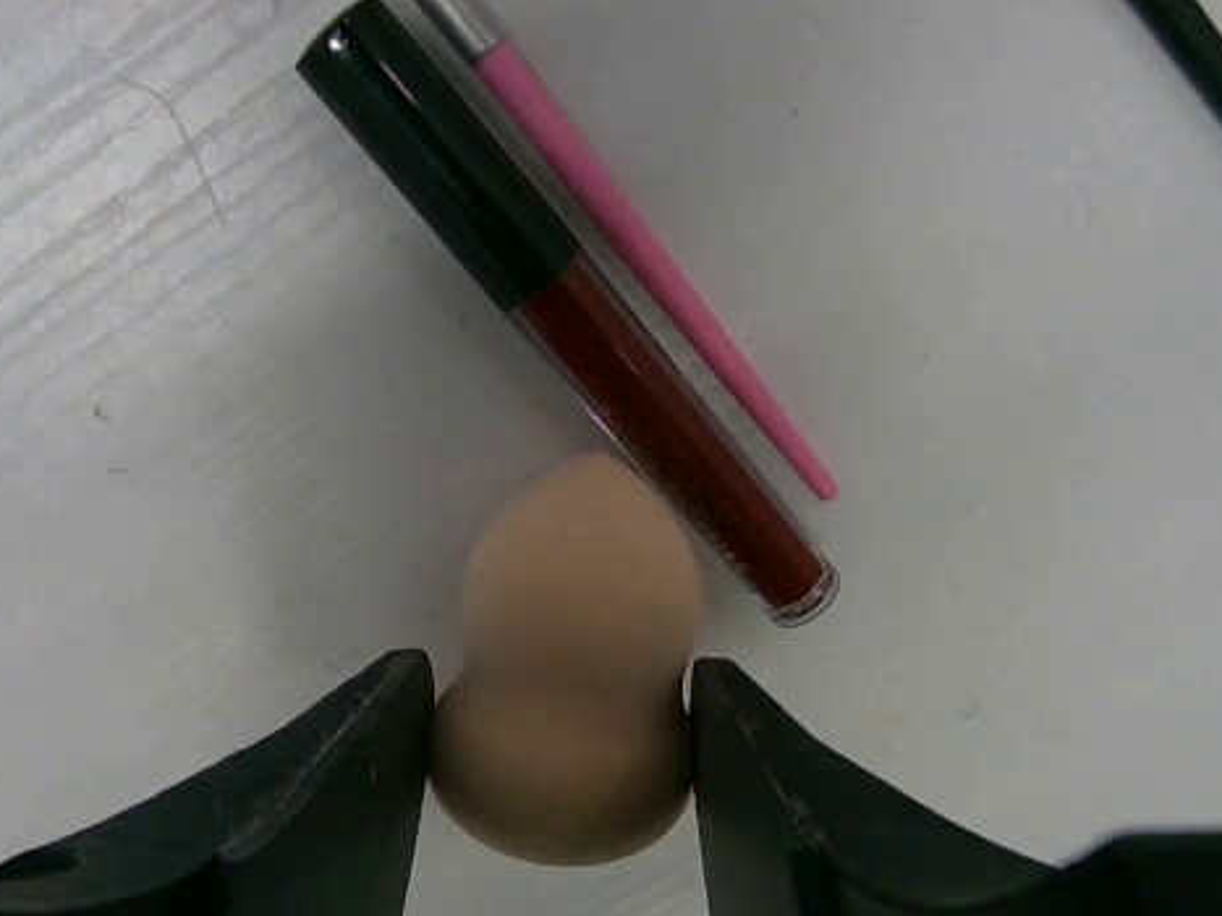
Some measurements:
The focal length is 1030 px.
How far should the jaws open to grab the peach egg-shaped sponge? Reply in plain English.
Answer: The real width of the peach egg-shaped sponge is roughly 0.029 m.
what is distance between the peach egg-shaped sponge seen at [561, 765] and the pink brush seen at [448, 3]
Reply in plain English.
Answer: Between the peach egg-shaped sponge seen at [561, 765] and the pink brush seen at [448, 3], the distance is 0.094 m.
How far away from the viewer does the pink brush sit? Reply in plain English.
Answer: The pink brush sits 0.123 m from the camera.
What would a ruler say the peach egg-shaped sponge is, lengthwise? Reply in plain English.
Answer: The overall length of the peach egg-shaped sponge works out to 0.055 m.
Give the depth of the peach egg-shaped sponge relative to the camera. Reply in plain English.
Answer: The camera's distance to the peach egg-shaped sponge comes out to 0.129 m.
